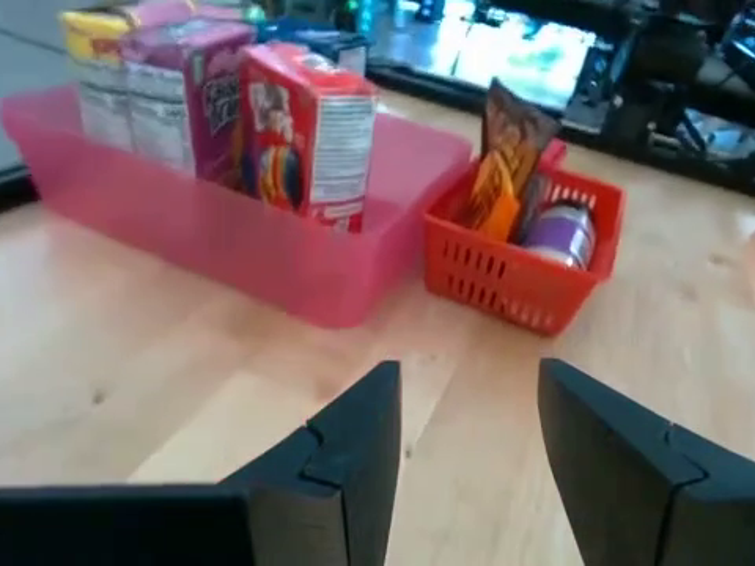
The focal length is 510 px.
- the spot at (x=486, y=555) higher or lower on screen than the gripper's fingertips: Lower
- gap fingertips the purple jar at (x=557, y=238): 23 centimeters
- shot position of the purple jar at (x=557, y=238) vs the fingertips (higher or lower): Higher
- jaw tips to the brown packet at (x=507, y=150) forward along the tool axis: 20 centimeters
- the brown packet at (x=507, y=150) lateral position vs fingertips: Right: 4 centimeters
